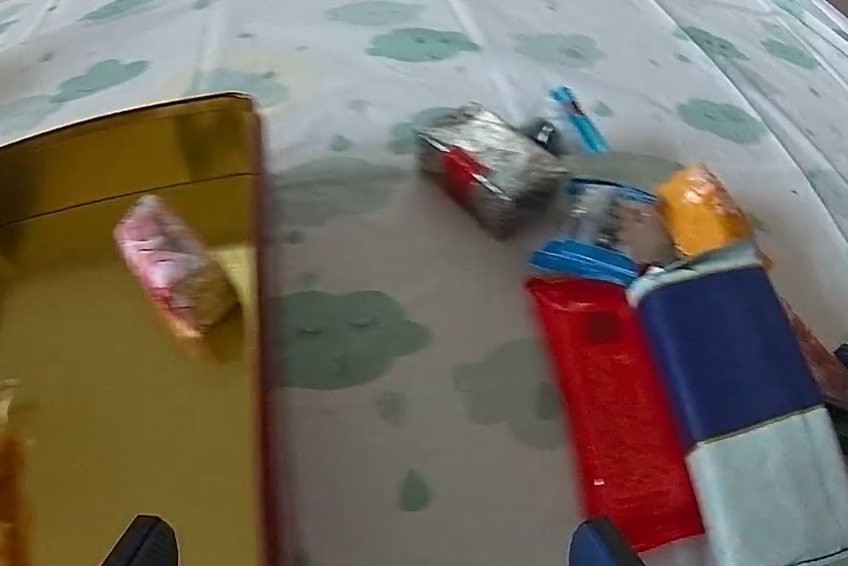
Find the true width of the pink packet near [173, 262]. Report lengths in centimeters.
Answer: 2.7
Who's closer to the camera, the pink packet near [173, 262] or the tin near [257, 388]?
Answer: tin
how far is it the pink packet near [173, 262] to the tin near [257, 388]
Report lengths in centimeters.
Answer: 7.3
